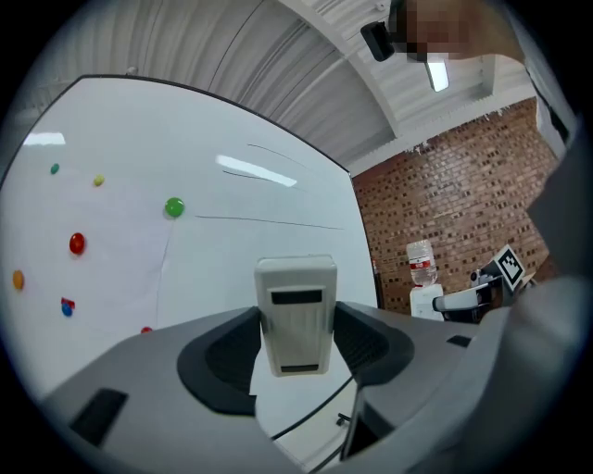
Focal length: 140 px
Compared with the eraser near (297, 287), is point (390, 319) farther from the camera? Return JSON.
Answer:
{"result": false}
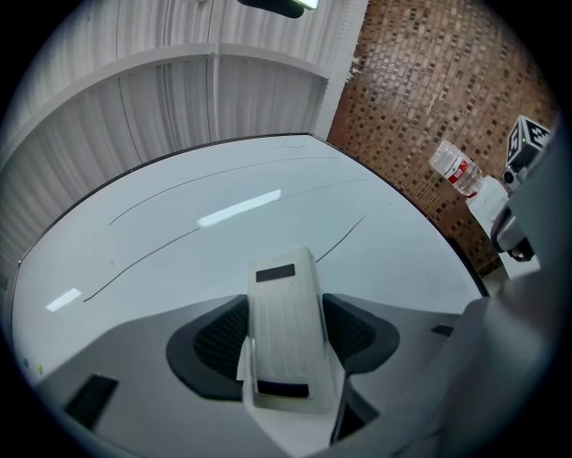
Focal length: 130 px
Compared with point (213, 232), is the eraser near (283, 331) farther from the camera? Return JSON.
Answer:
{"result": false}
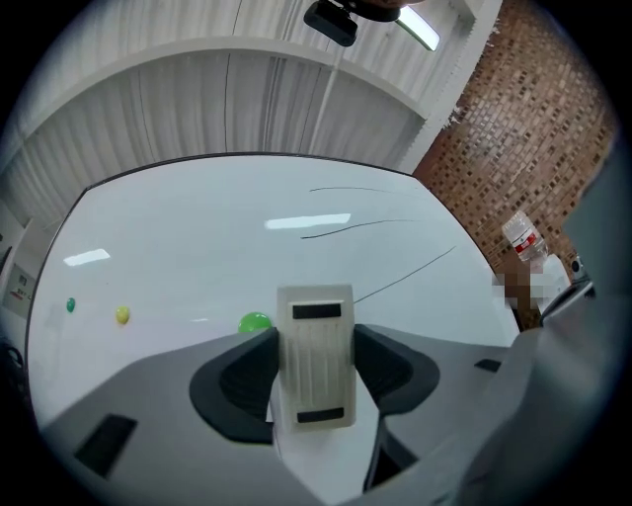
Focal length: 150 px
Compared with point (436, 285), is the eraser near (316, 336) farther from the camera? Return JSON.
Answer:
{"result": false}
